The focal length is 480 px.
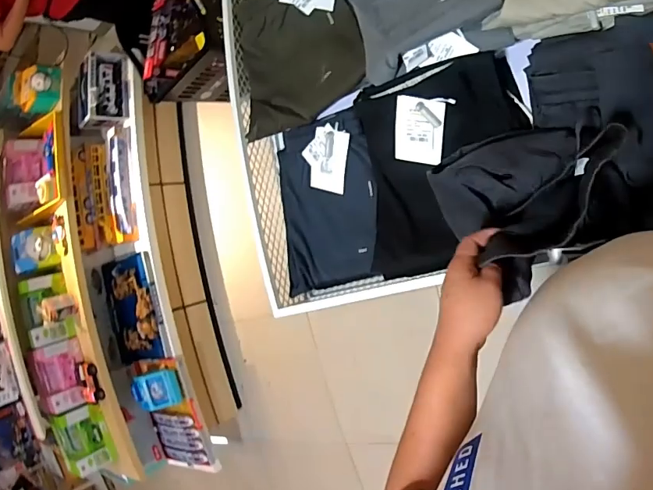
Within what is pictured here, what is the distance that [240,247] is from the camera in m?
2.056

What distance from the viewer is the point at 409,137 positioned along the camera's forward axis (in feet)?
2.536

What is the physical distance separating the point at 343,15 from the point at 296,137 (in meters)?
0.260

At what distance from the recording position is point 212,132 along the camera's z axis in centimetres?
208.0

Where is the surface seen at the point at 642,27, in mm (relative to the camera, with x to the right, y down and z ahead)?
(417, -323, 522)

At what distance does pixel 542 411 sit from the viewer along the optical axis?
294mm

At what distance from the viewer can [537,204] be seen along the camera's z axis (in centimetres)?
56.4

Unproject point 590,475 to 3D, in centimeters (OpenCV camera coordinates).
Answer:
(13.9, 13.1, 21.6)

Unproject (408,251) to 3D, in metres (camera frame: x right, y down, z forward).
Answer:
(0.144, 0.011, 0.834)

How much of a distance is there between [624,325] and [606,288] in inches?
2.50

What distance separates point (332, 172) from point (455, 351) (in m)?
0.521

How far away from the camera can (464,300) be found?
19.15 inches

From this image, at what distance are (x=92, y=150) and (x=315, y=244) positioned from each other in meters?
1.413

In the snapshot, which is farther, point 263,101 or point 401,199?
point 263,101

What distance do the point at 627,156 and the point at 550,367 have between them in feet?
1.343

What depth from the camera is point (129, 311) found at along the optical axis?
1.897 metres

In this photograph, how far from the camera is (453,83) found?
698mm

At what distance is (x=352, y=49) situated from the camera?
87.0 cm

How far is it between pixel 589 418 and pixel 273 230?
778 millimetres
